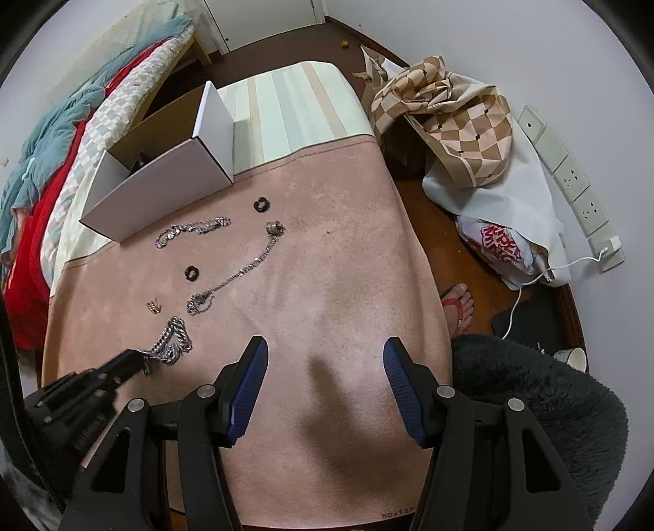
Quick one: depth of the spot at pixel (283,300) in centimeters? Answer: 18.0 cm.
Give the pixel coordinates of a cream striped cloth. Answer: (294,106)
Locate any mat and estimate the distance from the camera (centimeters). Answer: (348,266), 17.9 cm
